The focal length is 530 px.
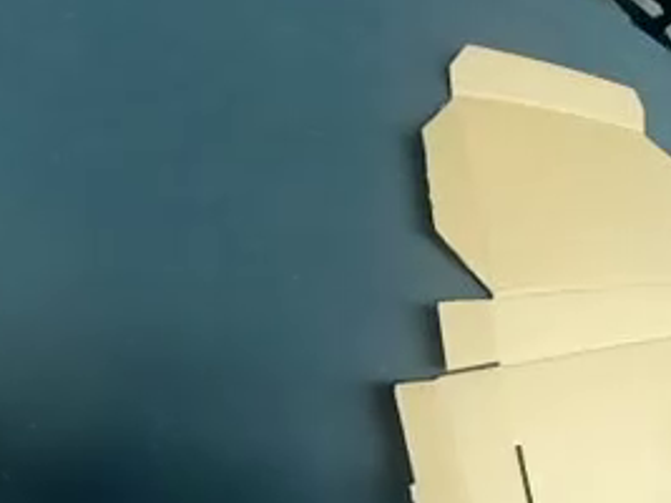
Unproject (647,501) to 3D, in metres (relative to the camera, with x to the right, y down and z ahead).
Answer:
(0.206, 0.164, 0.280)

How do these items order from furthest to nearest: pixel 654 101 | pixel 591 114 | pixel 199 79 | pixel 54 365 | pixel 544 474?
pixel 654 101
pixel 591 114
pixel 199 79
pixel 544 474
pixel 54 365

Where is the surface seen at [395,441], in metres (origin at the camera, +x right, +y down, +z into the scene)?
(0.029, 0.096, 0.255)

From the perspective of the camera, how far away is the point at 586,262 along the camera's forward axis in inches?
12.96

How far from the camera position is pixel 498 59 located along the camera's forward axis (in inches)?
14.55

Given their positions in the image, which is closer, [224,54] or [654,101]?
[224,54]

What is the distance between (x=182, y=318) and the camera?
25.1cm

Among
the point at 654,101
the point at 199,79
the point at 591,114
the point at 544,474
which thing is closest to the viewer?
the point at 544,474

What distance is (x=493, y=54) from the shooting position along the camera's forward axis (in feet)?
1.212

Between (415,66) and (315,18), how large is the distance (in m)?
0.076

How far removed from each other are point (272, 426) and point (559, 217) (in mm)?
227

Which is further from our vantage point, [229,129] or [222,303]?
[229,129]

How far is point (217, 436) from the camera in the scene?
0.236 m

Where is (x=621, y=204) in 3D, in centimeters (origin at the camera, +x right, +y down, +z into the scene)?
(20.9, -4.4, 35.9)

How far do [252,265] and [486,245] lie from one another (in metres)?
0.138

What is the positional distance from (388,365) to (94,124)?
21.5cm

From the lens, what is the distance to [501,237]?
1.031ft

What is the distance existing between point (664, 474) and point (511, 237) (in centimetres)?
20.1

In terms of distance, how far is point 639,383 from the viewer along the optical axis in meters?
0.309

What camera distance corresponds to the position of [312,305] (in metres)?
0.269

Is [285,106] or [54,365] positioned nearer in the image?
[54,365]

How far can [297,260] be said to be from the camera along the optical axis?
0.905 ft

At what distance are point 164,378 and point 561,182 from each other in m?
0.279
